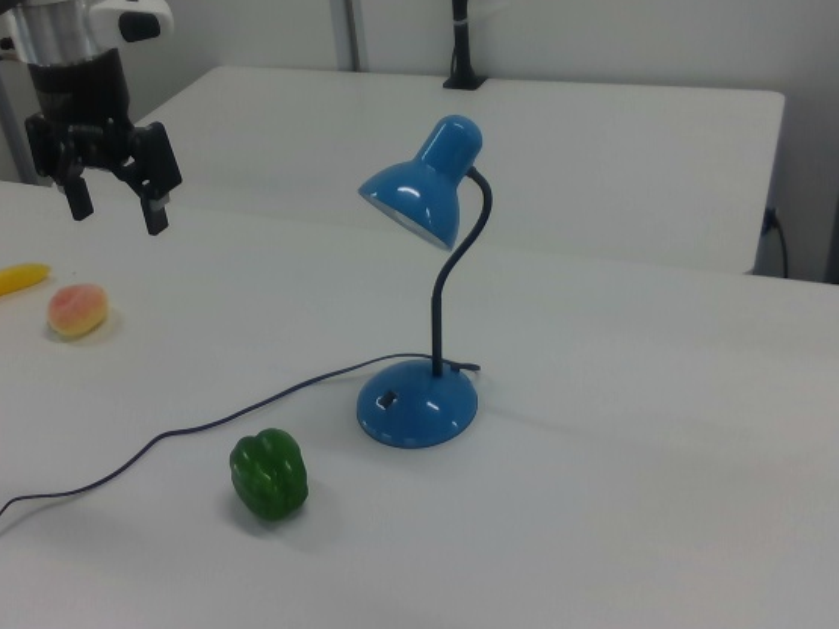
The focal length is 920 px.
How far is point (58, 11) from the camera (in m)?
0.71
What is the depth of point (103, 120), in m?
0.78
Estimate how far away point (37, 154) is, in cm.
84.9
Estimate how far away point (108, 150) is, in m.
0.80
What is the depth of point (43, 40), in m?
0.72
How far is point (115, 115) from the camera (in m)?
0.78
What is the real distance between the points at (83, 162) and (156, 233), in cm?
9.0
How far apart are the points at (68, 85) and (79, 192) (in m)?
0.14
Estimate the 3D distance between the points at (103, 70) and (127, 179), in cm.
9.6
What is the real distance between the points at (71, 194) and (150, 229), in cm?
9.3
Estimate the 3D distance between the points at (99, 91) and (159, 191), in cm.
9.7
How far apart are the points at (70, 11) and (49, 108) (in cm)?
9.0
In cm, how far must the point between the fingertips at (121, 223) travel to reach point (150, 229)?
4.8
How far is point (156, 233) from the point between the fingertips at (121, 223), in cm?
5.0
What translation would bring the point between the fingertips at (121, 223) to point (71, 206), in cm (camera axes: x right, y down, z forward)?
-4.8, -1.6, 0.4
